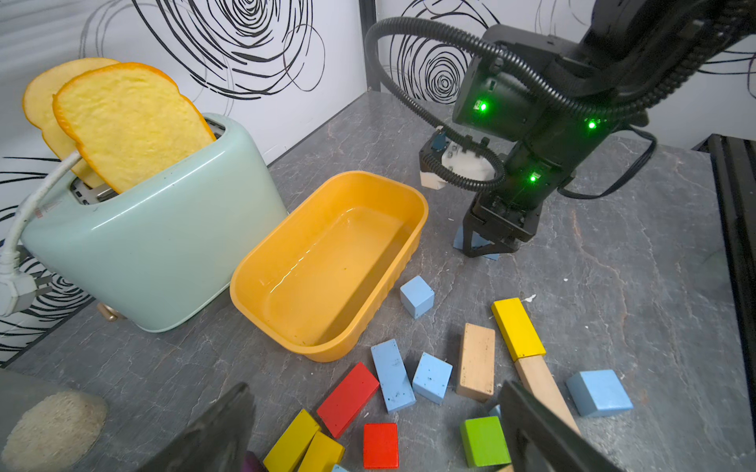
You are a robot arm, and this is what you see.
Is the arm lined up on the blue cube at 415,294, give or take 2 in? Nope
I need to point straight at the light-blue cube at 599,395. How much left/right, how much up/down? Right: 7.7 in, down: 5.2 in
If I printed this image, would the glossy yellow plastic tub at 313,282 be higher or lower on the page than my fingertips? Higher
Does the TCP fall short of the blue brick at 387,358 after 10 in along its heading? Nope
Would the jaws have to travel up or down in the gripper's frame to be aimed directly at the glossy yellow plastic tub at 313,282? Down
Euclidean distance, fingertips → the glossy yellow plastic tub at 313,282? 10.9 in
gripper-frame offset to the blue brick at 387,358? Right: 0.5 in, down: 5.7 in, forward: 5.2 in
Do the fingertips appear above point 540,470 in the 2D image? Yep
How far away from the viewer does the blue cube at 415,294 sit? 12.0 in
